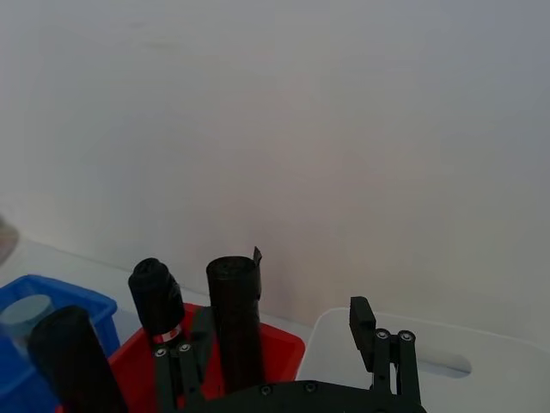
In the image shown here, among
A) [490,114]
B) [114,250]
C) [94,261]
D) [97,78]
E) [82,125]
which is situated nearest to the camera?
[490,114]

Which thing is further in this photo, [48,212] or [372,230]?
[48,212]

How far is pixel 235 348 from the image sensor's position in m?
0.324

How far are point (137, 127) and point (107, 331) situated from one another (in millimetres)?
258

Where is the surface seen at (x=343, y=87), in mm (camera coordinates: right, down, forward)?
(65, -111, 313)

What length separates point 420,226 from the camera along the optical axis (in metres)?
0.336

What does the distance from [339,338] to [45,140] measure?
0.528 metres

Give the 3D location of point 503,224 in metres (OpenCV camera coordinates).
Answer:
(0.208, 0.016, 0.303)

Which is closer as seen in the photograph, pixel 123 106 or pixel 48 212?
pixel 123 106

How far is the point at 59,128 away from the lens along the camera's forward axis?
50.7 centimetres

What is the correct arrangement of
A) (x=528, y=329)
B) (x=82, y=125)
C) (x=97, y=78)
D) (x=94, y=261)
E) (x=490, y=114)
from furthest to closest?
1. (x=94, y=261)
2. (x=82, y=125)
3. (x=97, y=78)
4. (x=528, y=329)
5. (x=490, y=114)

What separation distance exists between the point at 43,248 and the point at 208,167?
46.5cm

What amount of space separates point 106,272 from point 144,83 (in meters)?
0.345

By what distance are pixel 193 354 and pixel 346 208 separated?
0.256m

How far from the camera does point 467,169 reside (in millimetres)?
297

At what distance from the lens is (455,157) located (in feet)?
0.976

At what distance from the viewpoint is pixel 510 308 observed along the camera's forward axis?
0.332 metres

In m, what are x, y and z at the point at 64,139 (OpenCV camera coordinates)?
(-0.318, -0.102, 0.512)

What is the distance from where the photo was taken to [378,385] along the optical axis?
0.120 metres

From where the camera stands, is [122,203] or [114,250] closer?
[122,203]

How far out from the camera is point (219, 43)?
346 millimetres

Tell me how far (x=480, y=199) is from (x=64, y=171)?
1.913 feet

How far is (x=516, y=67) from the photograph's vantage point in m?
0.253
